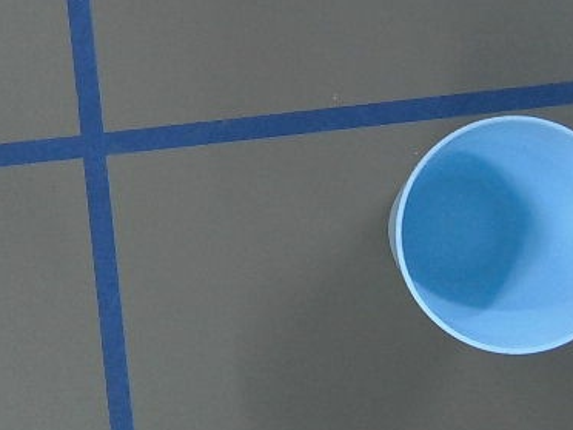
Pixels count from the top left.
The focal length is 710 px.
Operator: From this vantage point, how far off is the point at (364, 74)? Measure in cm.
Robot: Around 31.6 cm
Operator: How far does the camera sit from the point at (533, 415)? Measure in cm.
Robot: Around 32.1 cm
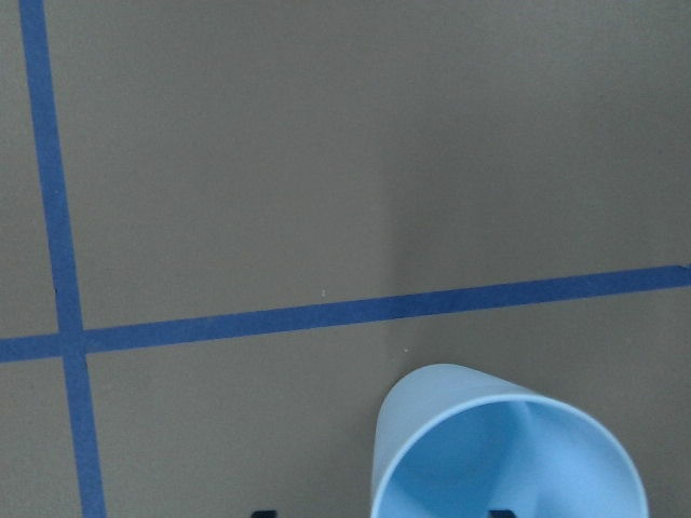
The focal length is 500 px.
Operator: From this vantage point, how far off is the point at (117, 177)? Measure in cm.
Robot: Around 21.2 cm
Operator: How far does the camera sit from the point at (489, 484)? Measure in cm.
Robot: Around 21.1 cm
